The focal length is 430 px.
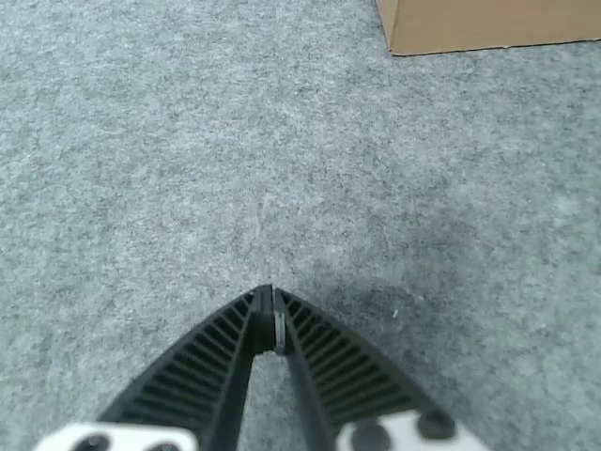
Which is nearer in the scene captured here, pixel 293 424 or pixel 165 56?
pixel 293 424

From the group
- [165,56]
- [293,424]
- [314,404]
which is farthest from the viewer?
[165,56]

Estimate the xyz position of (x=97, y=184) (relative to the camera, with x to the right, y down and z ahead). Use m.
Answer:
(-0.090, -0.018, 0.197)

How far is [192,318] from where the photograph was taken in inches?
6.87

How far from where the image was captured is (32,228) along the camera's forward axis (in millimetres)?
189

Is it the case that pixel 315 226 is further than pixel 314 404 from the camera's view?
Yes

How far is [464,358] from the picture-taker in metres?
0.17

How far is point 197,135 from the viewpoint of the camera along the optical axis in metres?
0.21

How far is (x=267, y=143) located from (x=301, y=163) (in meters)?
0.02

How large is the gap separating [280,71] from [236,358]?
160 mm

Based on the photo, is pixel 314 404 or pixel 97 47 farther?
pixel 97 47

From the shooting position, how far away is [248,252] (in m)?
0.18

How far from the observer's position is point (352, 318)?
175 millimetres

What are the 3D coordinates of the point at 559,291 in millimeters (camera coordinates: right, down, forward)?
(111, 28, 179)

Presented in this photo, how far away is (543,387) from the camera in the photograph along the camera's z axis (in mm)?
166

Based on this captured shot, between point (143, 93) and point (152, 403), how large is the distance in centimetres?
17.0

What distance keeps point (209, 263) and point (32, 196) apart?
0.09 meters

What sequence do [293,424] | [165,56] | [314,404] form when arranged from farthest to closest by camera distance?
[165,56], [293,424], [314,404]

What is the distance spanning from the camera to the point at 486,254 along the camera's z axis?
0.607 feet

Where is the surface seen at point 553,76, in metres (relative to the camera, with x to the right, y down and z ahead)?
(0.133, -0.075, 0.219)

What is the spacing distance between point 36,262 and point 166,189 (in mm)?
62

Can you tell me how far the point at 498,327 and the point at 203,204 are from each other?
0.442ft

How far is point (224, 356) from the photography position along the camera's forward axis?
0.10m
